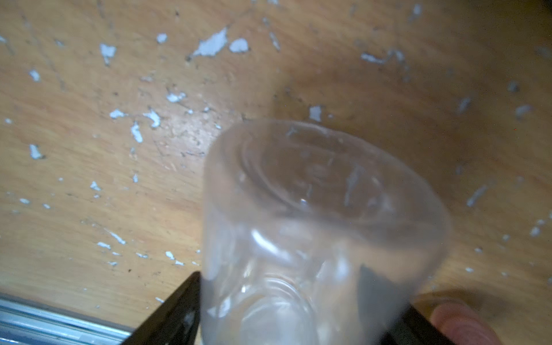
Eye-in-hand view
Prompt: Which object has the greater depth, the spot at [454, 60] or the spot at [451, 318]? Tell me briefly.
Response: The spot at [451, 318].

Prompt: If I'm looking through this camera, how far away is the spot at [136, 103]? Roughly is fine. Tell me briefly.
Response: It's roughly 8 centimetres from the lens.

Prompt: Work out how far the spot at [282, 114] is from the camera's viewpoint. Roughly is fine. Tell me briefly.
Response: It's roughly 8 centimetres from the lens.

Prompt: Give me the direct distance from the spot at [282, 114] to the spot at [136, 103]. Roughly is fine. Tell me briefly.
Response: About 6 centimetres, straight-line.

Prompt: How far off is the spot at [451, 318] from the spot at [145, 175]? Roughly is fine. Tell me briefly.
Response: ~19 centimetres

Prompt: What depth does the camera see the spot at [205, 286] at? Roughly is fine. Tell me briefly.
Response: Somewhere near 9 centimetres.

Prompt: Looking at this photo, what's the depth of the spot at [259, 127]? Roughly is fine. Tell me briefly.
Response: About 8 centimetres from the camera.

